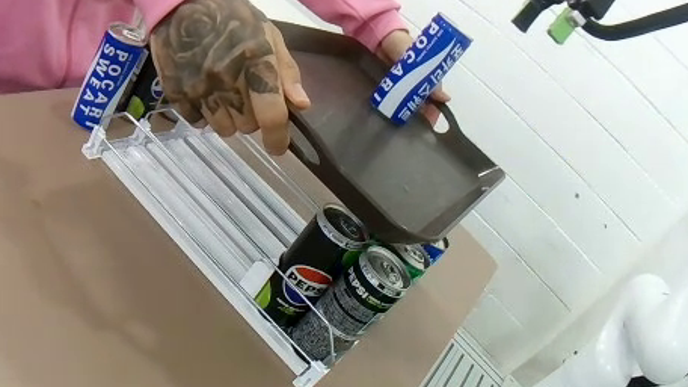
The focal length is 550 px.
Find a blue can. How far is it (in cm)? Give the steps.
Pixel: (441, 43)
Opposite edges: (402, 56), (437, 84)
Size in the image = √((437 − 402)² + (84 − 56)²) = 45 px
Physical size ≈ 5.0 cm
Distance from the camera = focal length × physical size ÷ size in the image = 550 × 5.0 ÷ 45 = 61.1 cm
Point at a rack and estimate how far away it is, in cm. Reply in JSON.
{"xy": [216, 194], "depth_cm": 68.1}
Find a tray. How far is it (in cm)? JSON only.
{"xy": [411, 179], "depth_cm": 54.8}
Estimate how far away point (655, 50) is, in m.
1.449
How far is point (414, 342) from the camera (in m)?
0.725
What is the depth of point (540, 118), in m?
1.733
